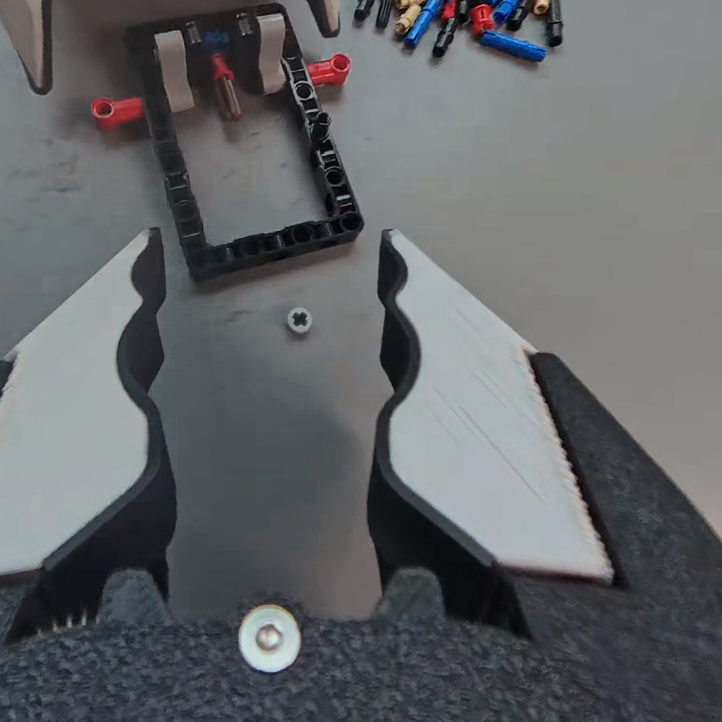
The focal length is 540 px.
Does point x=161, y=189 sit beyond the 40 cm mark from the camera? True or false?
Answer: False
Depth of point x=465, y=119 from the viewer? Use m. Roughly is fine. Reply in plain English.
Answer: The distance from the camera to point x=465, y=119 is 0.19 m.
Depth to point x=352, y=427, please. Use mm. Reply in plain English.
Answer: Relative to the camera, point x=352, y=427 sits at a depth of 163 mm.
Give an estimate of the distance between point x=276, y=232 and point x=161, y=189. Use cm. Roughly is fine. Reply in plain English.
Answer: In the real scene, point x=276, y=232 and point x=161, y=189 are separated by 4 cm, point to point.
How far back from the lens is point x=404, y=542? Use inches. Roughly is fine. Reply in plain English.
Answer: Point x=404, y=542 lies at roughly 3 in from the camera.
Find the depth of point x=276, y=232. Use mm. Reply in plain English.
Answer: The distance between the lens and point x=276, y=232 is 159 mm.
